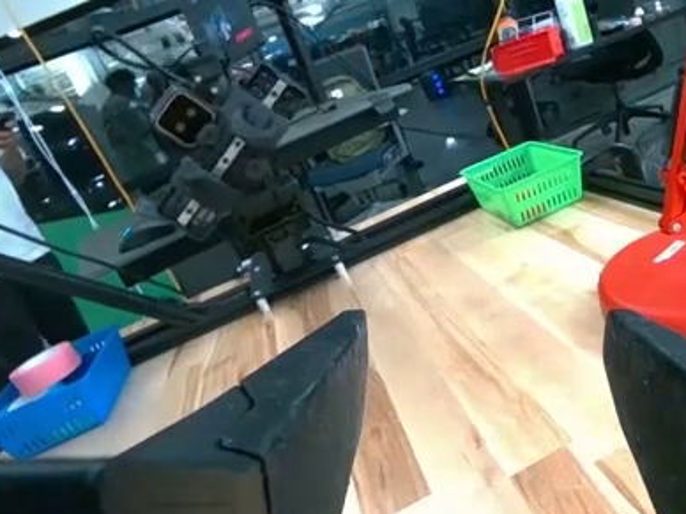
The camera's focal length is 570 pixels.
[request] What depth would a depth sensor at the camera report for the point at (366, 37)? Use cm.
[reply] roughly 359.2cm
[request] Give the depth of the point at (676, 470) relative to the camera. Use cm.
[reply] roughly 7.6cm
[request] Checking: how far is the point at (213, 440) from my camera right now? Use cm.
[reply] roughly 6.5cm
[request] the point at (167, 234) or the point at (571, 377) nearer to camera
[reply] the point at (571, 377)
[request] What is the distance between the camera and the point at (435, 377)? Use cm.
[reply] roughly 45.2cm
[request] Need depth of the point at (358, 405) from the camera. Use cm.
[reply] roughly 9.9cm
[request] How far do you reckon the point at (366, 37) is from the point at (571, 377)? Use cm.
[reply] roughly 353.6cm
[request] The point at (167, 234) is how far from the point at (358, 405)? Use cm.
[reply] roughly 115.7cm
